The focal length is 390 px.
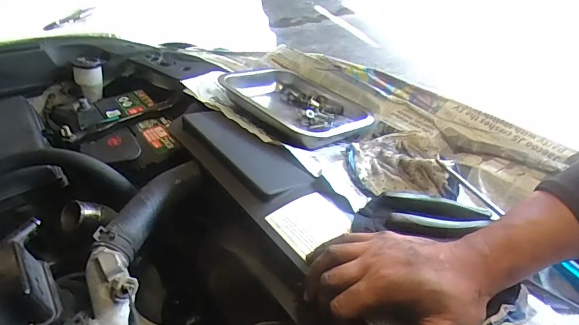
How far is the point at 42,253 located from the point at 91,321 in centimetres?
35.6

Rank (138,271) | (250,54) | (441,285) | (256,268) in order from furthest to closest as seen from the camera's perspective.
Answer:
(250,54), (138,271), (256,268), (441,285)

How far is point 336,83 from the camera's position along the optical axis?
2.380ft

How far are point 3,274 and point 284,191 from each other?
0.306 metres

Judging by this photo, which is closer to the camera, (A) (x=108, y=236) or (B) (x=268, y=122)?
(A) (x=108, y=236)

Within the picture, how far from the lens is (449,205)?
0.466 metres

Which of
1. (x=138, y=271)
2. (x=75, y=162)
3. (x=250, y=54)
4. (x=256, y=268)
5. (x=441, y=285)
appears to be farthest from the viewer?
(x=250, y=54)

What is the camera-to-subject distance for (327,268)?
35.7cm

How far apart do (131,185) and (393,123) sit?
431 mm

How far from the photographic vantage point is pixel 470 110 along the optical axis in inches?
23.80

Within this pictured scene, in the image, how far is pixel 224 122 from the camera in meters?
0.633

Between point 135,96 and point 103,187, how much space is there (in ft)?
1.024

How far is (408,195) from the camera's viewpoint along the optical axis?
1.561 ft

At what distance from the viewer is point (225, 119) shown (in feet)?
2.125

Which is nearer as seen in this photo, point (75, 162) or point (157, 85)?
point (75, 162)

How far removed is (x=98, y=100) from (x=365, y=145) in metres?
0.604

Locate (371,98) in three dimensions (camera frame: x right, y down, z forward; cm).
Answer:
(14.6, -11.4, 68.6)

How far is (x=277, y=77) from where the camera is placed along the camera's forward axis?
0.783 metres

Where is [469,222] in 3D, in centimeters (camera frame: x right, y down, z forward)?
(20.3, 6.8, 43.7)

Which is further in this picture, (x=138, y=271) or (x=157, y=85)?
(x=157, y=85)

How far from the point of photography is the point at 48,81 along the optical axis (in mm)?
833

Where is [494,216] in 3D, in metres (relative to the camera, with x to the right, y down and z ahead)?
(0.247, 0.065, 0.465)

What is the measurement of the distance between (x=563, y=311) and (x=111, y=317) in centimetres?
46.1
